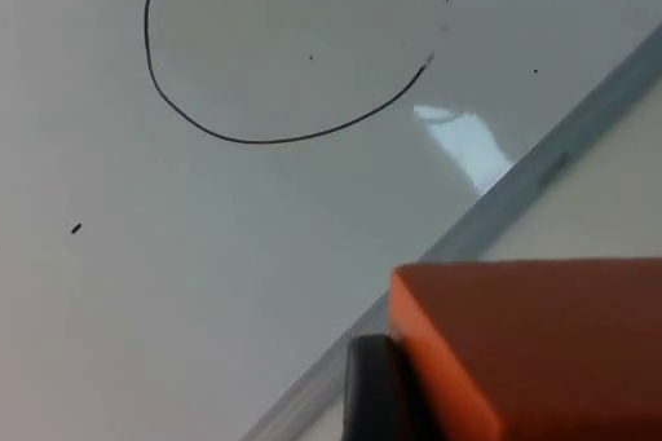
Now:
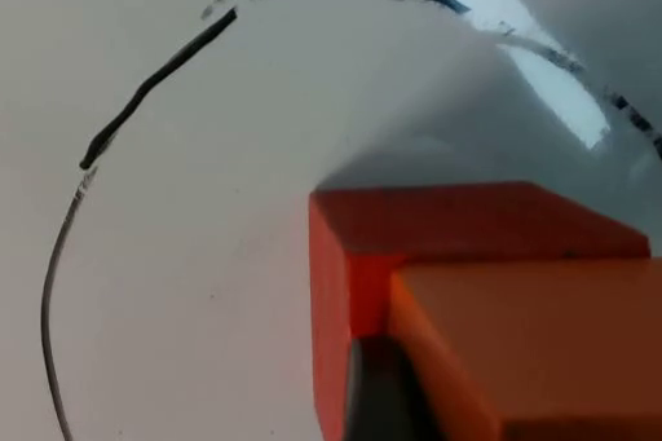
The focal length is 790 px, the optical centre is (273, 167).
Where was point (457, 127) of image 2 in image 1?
out of view
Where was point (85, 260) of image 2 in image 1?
out of view
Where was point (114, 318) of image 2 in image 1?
[179, 9]
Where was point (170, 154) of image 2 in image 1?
out of view
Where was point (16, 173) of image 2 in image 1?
out of view
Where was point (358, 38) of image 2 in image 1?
out of view
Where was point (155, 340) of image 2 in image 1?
[197, 21]
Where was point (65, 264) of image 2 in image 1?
out of view
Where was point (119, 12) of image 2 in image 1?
out of view
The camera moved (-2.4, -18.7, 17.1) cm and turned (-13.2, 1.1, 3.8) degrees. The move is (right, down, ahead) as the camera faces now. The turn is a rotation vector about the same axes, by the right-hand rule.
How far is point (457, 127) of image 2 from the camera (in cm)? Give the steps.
In image 1: out of view, so can't triangulate
Estimated depth ≈ 17.1 cm
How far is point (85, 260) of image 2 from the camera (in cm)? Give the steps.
In image 1: out of view, so can't triangulate
Estimated depth ≈ 17.1 cm
